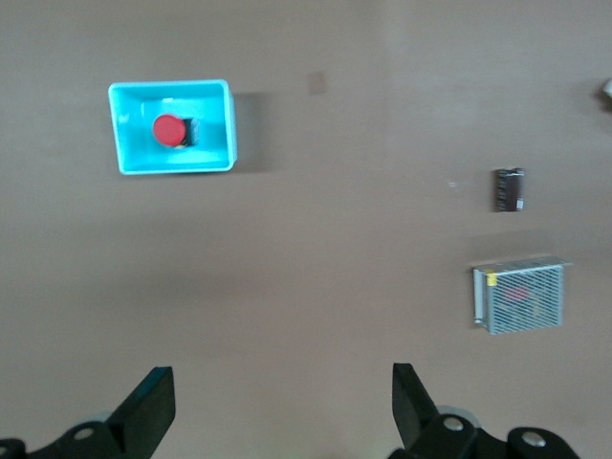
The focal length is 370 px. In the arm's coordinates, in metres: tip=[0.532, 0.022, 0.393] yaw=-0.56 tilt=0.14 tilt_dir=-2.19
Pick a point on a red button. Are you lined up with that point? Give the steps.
Red button: at (168, 126)
Spot straight below the gripper: (304, 214)
Error right in the picture ≈ -0.160 m
Error up in the picture ≈ 0.127 m
Picture right, in the arm's axes = (cos(yaw), sin(yaw)) = (cos(-0.56), sin(-0.56)) = (0.847, -0.531)
Picture up, in the arm's axes = (-sin(yaw), cos(yaw)) = (0.531, 0.847)
Move = error right × picture right + error up × picture up = -0.160 × (0.847, -0.531) + 0.127 × (0.531, 0.847) = (-0.068, 0.193) m
Goal = tip + move = (0.532, 0.022) + (-0.068, 0.193) = (0.464, 0.215) m
Distance to move = √((-0.068)² + 0.193²) = 0.205 m
Lined up (within 0.02 m)? 0.205 ≥ 0.02, so no
